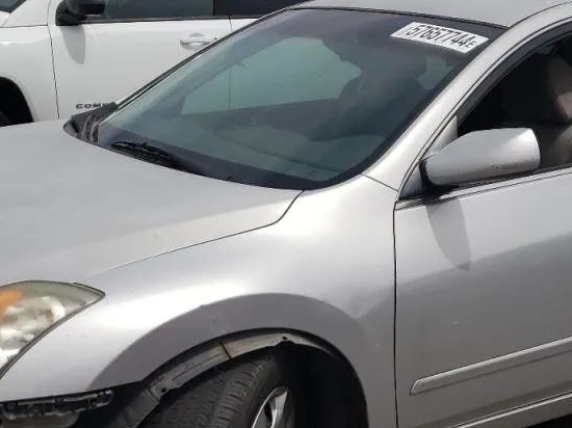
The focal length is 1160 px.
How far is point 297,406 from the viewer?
3310 mm

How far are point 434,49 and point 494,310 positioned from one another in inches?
35.6

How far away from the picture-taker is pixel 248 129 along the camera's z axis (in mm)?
3850

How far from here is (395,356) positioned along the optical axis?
130 inches

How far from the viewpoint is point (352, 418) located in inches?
131

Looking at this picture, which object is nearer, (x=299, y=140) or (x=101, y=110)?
(x=299, y=140)

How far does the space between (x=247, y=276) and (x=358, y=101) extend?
3.15ft

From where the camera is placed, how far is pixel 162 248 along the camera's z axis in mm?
3024

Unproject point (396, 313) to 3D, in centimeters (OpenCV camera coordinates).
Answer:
(31, 28, 328)

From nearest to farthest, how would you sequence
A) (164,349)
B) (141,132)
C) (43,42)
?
1. (164,349)
2. (141,132)
3. (43,42)

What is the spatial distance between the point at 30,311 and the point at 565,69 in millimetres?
2079

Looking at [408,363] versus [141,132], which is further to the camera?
[141,132]

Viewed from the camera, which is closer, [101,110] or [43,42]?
[101,110]

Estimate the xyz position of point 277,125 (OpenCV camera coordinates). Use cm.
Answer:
(-3, -29, 382)

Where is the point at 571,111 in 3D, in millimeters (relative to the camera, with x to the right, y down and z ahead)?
(965, -345, 3938)

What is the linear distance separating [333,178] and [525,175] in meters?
0.66

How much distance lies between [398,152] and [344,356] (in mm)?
648

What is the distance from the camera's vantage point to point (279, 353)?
10.3 ft

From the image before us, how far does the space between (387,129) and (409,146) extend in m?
0.12

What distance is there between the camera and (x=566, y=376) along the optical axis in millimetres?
3796

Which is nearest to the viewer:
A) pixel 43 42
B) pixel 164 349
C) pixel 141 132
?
pixel 164 349

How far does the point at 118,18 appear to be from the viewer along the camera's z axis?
720 centimetres

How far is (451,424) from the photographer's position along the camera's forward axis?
354 cm
